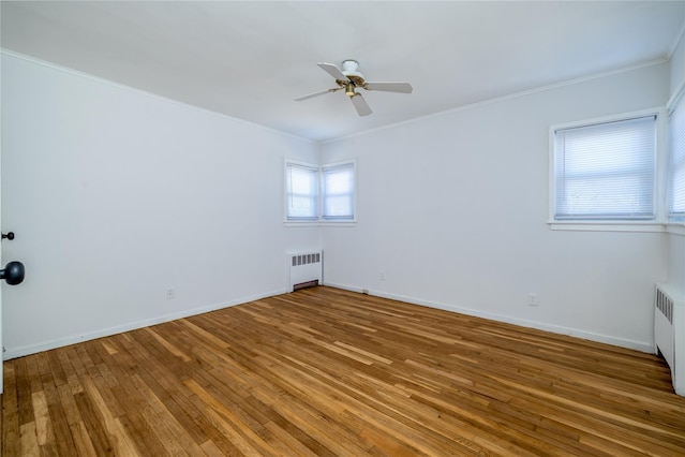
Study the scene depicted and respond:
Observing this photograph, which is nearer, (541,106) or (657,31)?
(657,31)

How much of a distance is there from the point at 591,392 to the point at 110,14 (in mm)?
4472

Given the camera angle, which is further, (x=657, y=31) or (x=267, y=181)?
(x=267, y=181)

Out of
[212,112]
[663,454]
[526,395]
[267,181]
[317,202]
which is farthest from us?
[317,202]

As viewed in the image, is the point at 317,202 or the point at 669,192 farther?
the point at 317,202

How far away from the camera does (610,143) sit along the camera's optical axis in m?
2.94

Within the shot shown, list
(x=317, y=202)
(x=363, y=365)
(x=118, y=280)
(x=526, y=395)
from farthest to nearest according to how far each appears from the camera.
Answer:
1. (x=317, y=202)
2. (x=118, y=280)
3. (x=363, y=365)
4. (x=526, y=395)

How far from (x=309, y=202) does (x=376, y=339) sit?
317 centimetres

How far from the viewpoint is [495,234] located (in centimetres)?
363

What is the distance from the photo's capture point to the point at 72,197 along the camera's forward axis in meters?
2.97

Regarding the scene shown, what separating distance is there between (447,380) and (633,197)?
2579 mm

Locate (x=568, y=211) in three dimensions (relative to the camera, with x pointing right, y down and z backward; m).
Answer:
(2.47, -0.18, -3.17)

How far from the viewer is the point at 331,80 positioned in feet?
10.1

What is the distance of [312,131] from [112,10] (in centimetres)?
307

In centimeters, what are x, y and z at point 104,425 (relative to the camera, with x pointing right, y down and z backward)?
(-147, 122, -180)

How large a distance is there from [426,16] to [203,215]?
342 centimetres

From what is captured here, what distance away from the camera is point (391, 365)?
2516 mm

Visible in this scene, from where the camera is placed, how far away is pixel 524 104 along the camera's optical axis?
340 cm

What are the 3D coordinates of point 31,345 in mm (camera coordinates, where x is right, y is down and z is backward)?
(-2931, 1108, -2747)

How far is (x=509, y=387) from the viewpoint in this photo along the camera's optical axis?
217cm

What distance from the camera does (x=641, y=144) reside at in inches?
110

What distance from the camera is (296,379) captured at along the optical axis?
90.8 inches

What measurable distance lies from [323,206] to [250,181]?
157 cm
